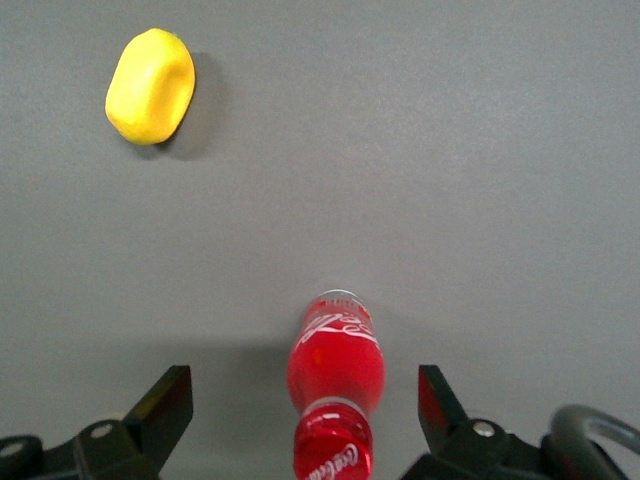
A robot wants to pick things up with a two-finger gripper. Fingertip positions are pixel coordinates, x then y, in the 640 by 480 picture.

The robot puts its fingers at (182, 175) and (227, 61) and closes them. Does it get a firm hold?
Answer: No

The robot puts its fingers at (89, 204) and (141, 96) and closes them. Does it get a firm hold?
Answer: No

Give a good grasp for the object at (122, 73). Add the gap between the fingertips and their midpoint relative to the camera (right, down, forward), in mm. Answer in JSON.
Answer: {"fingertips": [[130, 147], [187, 39]], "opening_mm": 90, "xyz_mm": [-122, -108, 282]}

